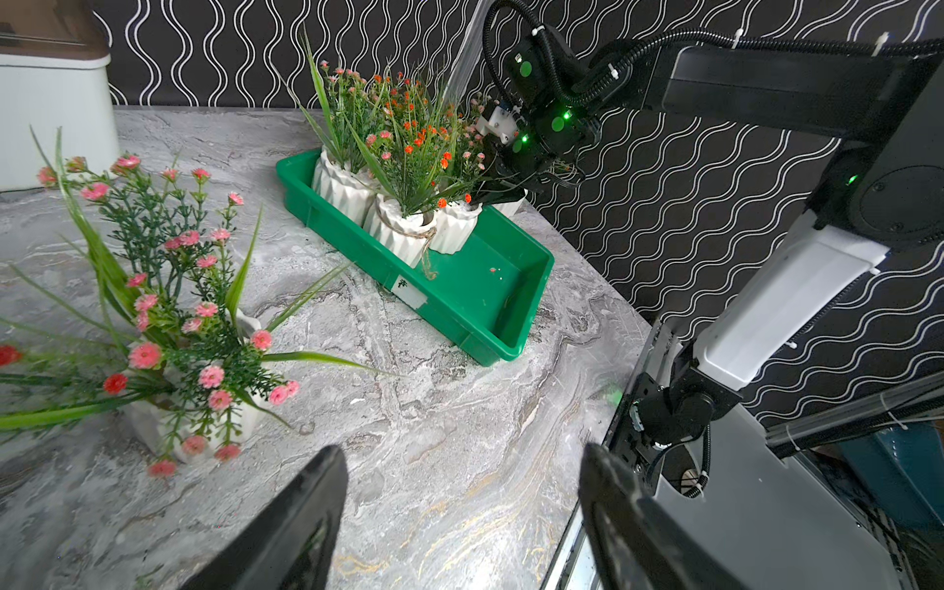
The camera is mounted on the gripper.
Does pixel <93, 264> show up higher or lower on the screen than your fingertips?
higher
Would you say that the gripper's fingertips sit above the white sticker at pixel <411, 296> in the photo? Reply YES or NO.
NO
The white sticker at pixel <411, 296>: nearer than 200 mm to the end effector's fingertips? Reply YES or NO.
NO
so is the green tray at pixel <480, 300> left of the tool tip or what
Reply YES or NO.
NO
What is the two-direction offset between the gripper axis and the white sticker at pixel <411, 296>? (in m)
0.069 left and 0.122 down
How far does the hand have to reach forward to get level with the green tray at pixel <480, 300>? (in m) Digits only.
0.386
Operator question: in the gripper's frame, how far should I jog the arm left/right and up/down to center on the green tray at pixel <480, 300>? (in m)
0.024 right and 0.173 down
